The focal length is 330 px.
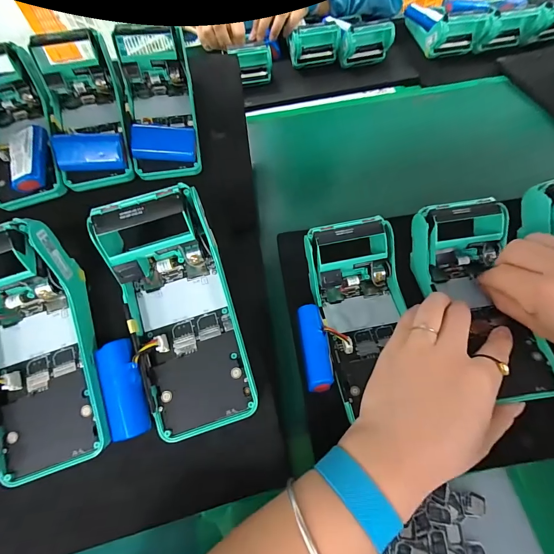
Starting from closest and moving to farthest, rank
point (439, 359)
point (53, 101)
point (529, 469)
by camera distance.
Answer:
1. point (439, 359)
2. point (529, 469)
3. point (53, 101)

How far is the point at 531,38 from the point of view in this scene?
543mm

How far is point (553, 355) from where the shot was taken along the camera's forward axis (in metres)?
0.260

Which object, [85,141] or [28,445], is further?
[85,141]

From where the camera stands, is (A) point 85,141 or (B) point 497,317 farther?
(A) point 85,141

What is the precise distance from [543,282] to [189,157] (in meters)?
0.341

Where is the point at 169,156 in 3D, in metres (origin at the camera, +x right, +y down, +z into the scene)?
(-0.118, -0.132, 0.357)

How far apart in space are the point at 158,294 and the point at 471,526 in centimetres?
29.2

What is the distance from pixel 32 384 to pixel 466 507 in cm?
33.5

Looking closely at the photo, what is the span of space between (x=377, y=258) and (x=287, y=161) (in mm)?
436

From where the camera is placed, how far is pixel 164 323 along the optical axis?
0.254m

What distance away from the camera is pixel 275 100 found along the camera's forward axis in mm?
532

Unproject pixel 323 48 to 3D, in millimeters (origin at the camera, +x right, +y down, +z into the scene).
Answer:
(80, -388, 553)

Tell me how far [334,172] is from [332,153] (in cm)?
3.8

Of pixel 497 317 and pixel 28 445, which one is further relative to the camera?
pixel 497 317

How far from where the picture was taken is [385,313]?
0.298m

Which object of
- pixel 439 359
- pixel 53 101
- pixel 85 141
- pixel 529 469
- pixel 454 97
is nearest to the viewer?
pixel 439 359

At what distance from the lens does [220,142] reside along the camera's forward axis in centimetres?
39.3

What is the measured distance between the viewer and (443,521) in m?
0.237

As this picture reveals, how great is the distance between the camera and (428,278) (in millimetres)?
299

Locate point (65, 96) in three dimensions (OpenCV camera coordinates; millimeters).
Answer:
(-246, -210, 378)

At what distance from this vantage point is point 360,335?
29.0cm
